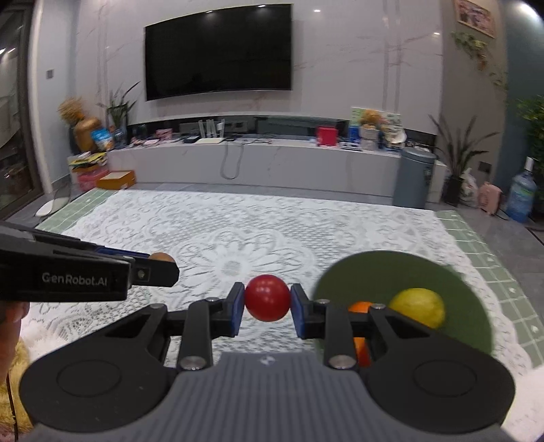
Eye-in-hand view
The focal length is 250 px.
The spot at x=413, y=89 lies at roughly 151 cm from the camera.
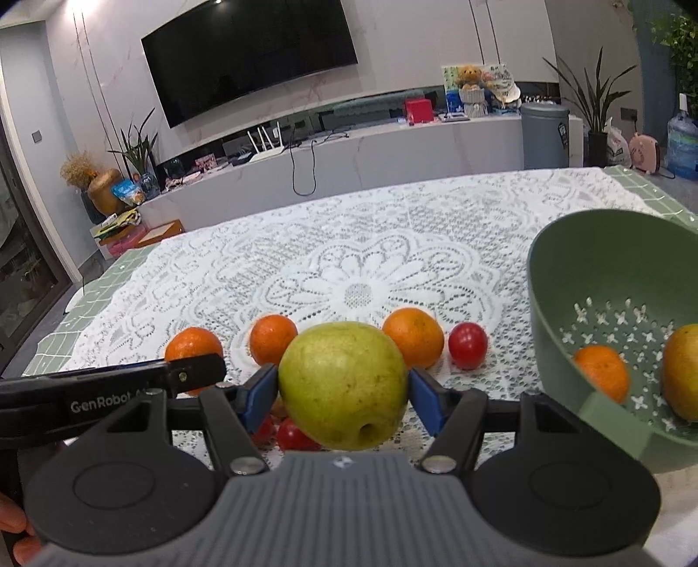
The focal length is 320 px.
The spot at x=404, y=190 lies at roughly 51 cm from the camera.
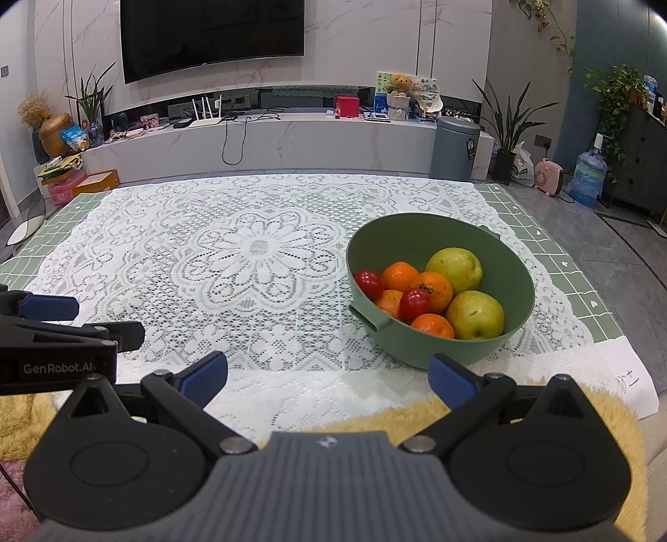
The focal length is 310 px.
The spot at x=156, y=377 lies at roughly 8 cm from the camera.
